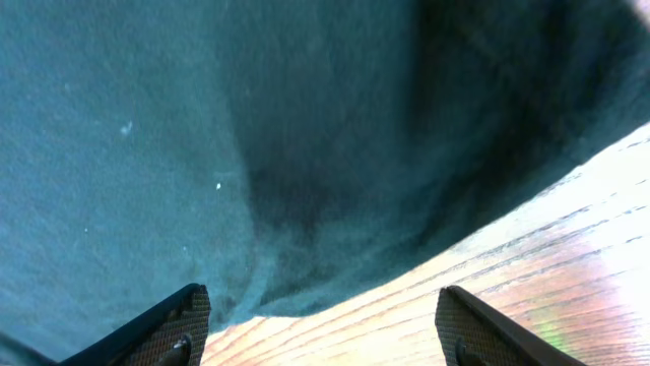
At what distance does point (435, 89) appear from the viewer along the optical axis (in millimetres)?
74

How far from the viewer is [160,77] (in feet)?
0.29

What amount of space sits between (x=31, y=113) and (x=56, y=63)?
0.03 m

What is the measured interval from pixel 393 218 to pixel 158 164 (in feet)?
0.27

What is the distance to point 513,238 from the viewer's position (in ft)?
0.33

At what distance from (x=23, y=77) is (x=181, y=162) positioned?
52 mm

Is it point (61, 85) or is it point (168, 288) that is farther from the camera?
point (168, 288)

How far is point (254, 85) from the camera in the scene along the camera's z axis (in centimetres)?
8.4

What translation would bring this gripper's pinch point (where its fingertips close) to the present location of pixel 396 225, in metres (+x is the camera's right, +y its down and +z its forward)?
(0.024, -0.021, 0.011)

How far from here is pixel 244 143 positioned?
98 mm

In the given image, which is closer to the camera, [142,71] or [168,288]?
[142,71]

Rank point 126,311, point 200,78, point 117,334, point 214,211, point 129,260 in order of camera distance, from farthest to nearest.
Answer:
point 126,311 > point 129,260 > point 214,211 > point 200,78 > point 117,334

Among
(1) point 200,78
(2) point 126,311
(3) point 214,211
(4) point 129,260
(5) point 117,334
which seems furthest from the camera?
(2) point 126,311

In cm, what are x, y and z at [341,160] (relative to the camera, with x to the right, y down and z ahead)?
(0.6, -0.6, 9.4)

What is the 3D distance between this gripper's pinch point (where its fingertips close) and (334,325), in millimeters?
82

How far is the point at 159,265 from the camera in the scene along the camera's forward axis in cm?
16.5

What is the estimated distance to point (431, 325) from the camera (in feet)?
0.48

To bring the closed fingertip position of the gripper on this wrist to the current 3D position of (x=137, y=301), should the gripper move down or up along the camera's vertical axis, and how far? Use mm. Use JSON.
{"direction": "down", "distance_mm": 40}

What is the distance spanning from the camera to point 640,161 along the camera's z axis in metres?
0.07

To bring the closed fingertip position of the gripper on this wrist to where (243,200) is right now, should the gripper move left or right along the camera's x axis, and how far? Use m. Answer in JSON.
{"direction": "left", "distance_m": 0.028}

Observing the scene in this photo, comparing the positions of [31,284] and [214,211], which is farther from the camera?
[31,284]

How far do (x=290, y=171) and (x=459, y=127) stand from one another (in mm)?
49

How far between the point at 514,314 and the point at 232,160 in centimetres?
12.1

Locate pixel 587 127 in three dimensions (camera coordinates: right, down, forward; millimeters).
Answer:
(58, -12, 72)

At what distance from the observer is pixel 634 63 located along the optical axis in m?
0.06

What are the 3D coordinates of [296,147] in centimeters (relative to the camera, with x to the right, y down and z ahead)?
(-0.7, -1.0, 9.5)
